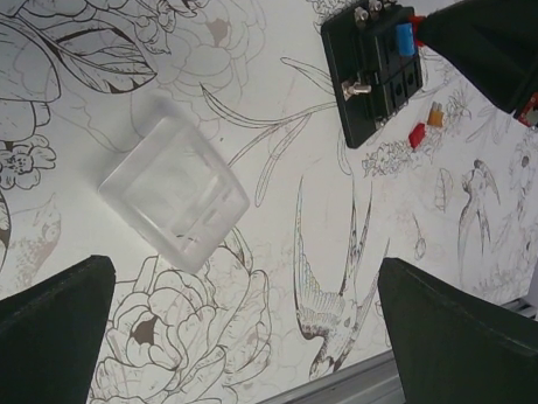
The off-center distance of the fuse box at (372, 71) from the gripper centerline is 8.1 centimetres to the right.
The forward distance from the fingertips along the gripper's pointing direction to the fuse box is 16.1 centimetres.
